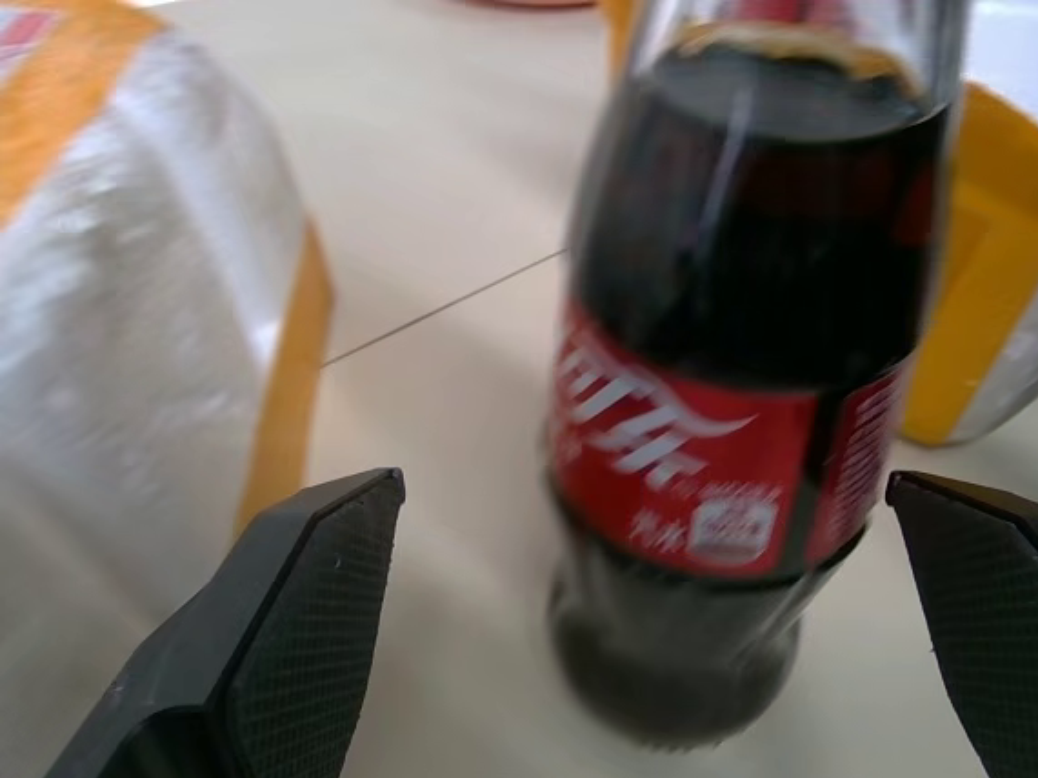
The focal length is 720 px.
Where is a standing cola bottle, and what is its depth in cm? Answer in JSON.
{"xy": [726, 382], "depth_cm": 8.3}
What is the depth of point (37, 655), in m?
0.10
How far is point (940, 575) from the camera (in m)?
0.09
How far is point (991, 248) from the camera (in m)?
0.16
